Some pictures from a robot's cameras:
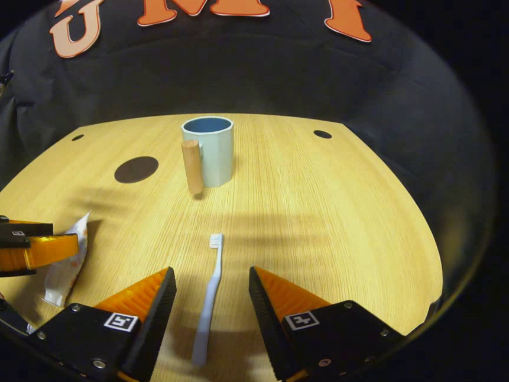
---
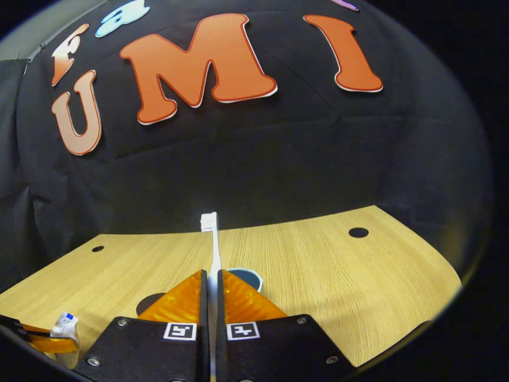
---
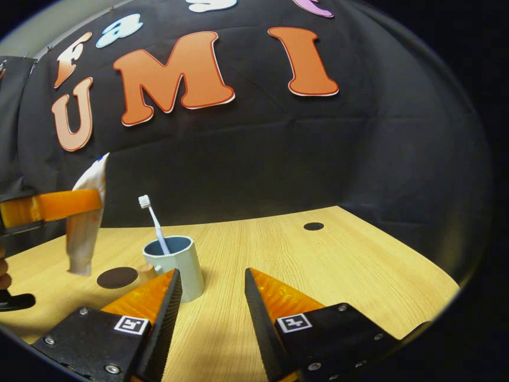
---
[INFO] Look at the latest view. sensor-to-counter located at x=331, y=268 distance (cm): 26.2
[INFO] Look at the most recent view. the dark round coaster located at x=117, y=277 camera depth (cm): 25.0
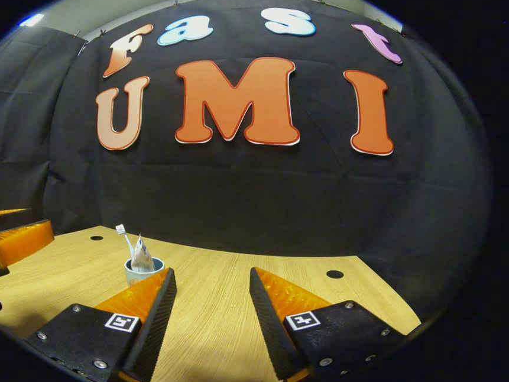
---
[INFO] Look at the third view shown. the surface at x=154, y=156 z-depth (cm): 50.0
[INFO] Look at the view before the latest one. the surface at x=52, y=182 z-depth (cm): 48.6
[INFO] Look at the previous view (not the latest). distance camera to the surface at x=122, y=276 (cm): 26.0
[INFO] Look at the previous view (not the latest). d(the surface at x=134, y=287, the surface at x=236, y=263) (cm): 18.7
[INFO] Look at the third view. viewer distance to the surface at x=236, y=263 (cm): 31.8
